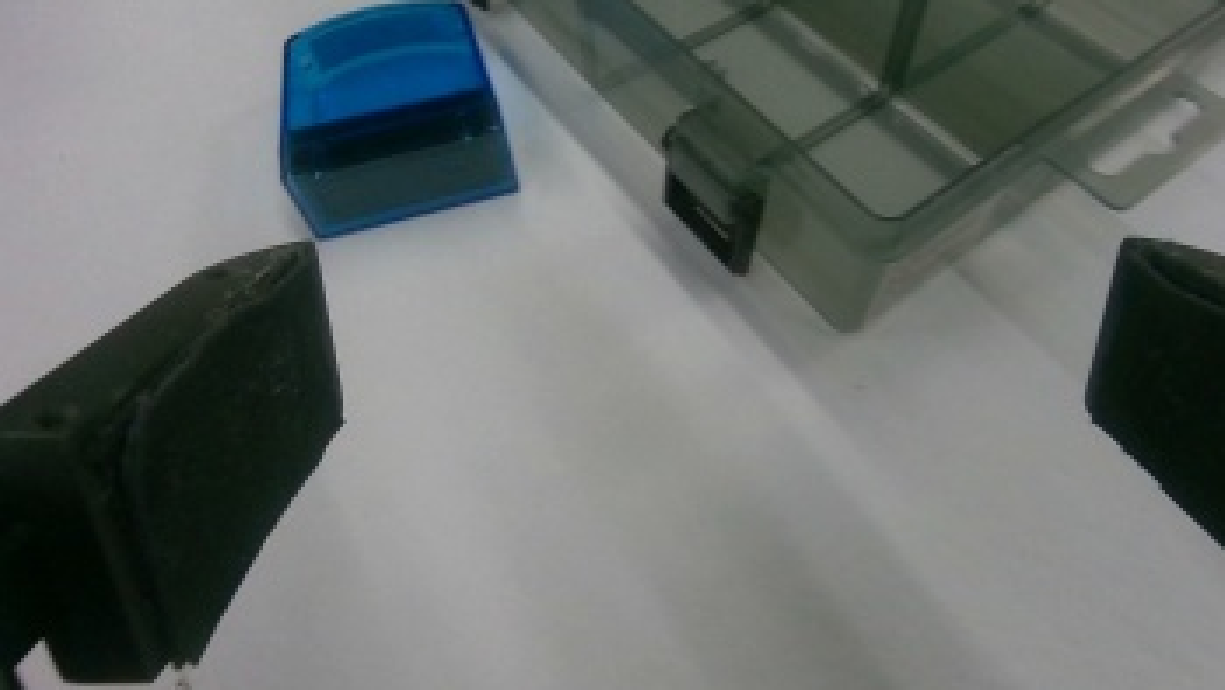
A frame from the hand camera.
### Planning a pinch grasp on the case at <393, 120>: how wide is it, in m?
Roughly 0.049 m.

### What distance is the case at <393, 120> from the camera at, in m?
It's 0.174 m away.

